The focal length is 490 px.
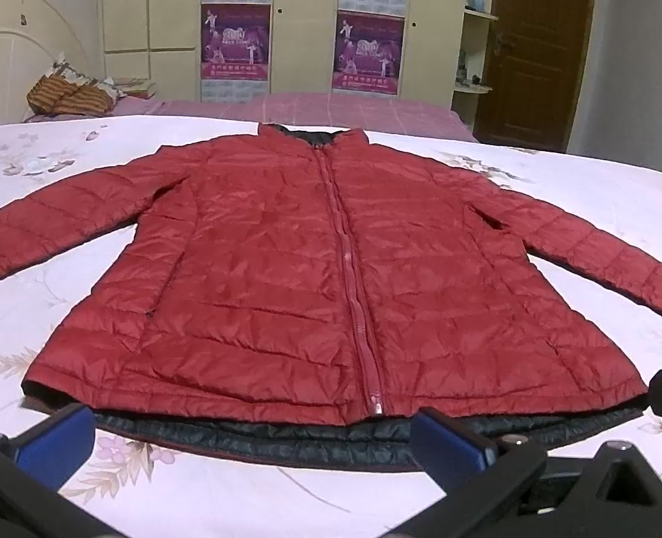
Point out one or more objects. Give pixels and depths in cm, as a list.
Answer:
- red quilted jacket [306, 283]: 44.7 cm
- zip [351, 269]: 50.0 cm

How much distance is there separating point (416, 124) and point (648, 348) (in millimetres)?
1704

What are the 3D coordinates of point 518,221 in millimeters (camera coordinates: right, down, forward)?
(268, -69, 655)

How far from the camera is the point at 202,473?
0.927 feet

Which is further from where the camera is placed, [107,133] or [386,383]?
[107,133]

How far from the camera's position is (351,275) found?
1.607ft

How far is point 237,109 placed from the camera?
205.6cm

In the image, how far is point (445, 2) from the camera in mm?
2377

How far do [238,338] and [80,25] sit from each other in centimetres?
242.5

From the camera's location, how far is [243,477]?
285mm

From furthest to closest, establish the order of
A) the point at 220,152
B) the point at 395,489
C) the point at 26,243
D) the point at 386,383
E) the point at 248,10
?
1. the point at 248,10
2. the point at 220,152
3. the point at 26,243
4. the point at 386,383
5. the point at 395,489

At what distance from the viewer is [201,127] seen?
2.911 ft

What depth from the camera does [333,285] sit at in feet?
1.487

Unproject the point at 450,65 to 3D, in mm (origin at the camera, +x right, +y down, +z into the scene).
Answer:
(716, -1166, 2583)

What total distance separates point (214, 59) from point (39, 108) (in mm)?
1123

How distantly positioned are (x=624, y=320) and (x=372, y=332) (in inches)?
12.73

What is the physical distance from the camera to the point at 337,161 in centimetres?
77.1

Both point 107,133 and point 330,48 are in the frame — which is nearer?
point 107,133
